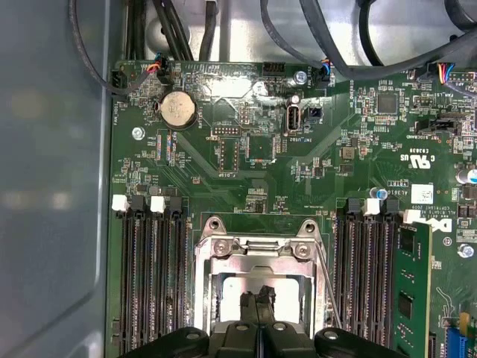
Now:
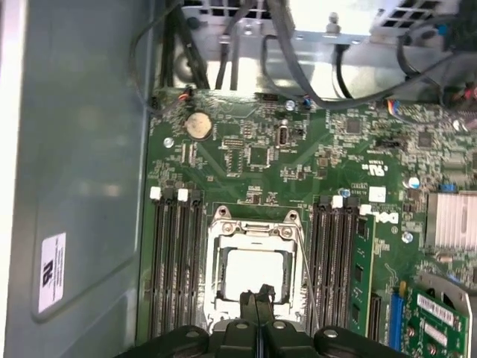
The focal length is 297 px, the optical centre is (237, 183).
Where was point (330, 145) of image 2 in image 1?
[356, 130]
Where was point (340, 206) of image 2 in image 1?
[376, 212]
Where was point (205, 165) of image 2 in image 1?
[188, 162]
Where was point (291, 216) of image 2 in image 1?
[308, 228]
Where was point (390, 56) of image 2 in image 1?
[431, 9]
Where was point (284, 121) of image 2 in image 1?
[294, 99]
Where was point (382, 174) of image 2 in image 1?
[428, 166]
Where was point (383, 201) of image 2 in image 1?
[430, 202]
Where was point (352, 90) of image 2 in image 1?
[382, 57]
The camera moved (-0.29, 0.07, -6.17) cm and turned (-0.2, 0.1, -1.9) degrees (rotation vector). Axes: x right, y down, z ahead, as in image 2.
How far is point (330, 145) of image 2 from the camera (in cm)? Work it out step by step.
Same point in image 1: (356, 130)
Lens distortion: small
With the camera's turn undone = (356, 130) rotated by (0.2, -0.1, 1.9) degrees = (357, 133)
Disparity in x = 357 − 330 = 27 px
Pixels from centre = 357 − 237 = 120 px
Depth = (focal length × move right − pixels from centre × move ahead) / disparity = (297 × (-0.29) − 120 × (-6.17)) / 27 = (-86.13 − (-740.4)) / 27 = 654.27 / 27 = 24.2 cm
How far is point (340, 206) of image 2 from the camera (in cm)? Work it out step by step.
Same point in image 1: (376, 212)
Lens distortion: small
With the camera's turn undone = (376, 212) rotated by (0.2, -0.1, 1.9) degrees = (374, 216)
Disparity in x = 374 − 340 = 34 px
Pixels from centre = 374 − 237 = 137 px
Depth = (focal length × move right − pixels from centre × move ahead) / disparity = (297 × (-0.29) − 137 × (-6.17)) / 34 = (-86.13 − (-845.29)) / 34 = 759.16 / 34 = 22.3 cm
